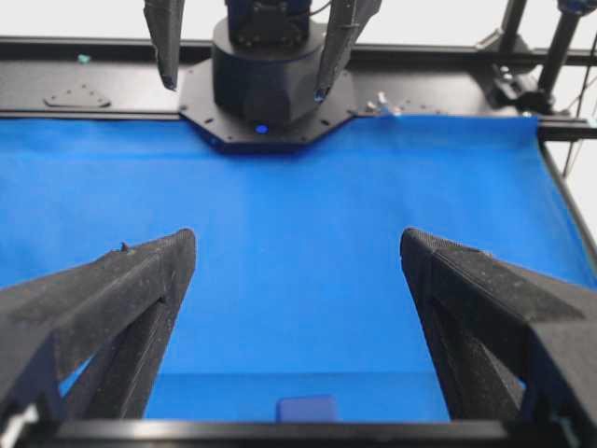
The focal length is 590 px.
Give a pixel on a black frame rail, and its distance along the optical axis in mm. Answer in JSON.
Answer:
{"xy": [420, 57], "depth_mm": 809}

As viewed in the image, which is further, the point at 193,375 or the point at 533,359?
the point at 193,375

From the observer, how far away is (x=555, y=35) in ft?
2.362

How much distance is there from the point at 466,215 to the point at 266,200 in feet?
0.660

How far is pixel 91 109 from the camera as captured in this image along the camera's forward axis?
686 millimetres

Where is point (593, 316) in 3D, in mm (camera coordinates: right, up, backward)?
(48, -15, -93)

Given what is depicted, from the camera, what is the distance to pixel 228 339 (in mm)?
482

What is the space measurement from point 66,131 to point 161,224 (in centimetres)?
18.0

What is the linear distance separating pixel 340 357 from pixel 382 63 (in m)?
0.469

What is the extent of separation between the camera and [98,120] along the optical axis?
66.8 cm

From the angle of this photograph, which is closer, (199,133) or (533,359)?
(533,359)

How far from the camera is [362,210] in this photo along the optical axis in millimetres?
592

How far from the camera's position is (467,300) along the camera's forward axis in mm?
114

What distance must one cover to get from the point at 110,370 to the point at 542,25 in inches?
36.10

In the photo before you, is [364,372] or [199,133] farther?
[199,133]

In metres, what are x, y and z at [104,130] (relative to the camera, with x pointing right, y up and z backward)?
(-0.203, 0.100, -0.658)

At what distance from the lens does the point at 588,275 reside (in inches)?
21.36

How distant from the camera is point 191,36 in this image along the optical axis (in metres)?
0.818
